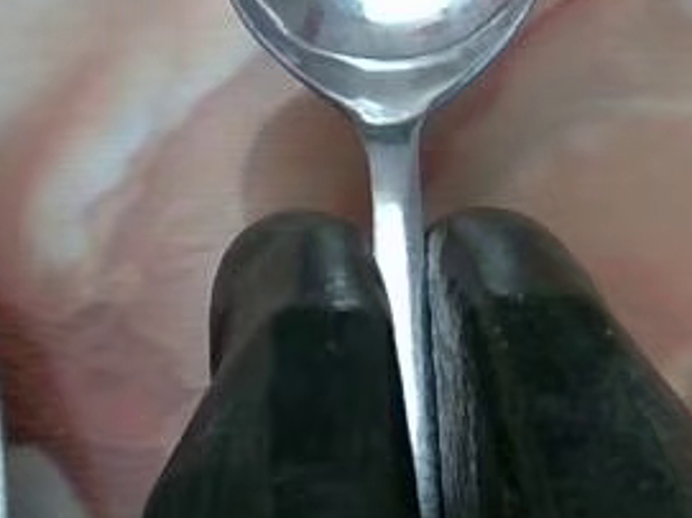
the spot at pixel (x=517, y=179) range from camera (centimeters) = 15
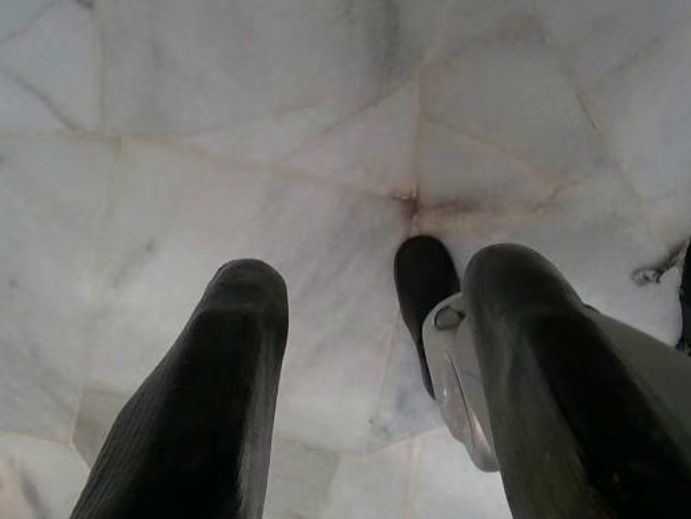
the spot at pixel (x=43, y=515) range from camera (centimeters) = 74
